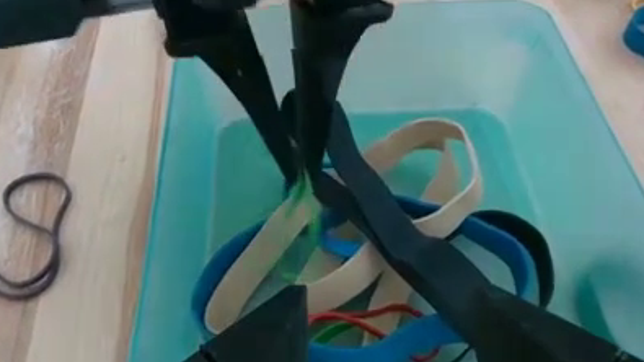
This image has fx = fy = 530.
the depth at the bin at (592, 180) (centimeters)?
About 28.0 cm.
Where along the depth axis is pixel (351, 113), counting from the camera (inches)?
Roughly 12.3 in.
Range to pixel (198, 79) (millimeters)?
Close to 271 mm.
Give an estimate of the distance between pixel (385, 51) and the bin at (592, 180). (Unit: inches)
5.3 in
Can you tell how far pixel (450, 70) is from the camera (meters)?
It's roughly 0.310 m from the lens.
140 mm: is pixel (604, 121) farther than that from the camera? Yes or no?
Yes
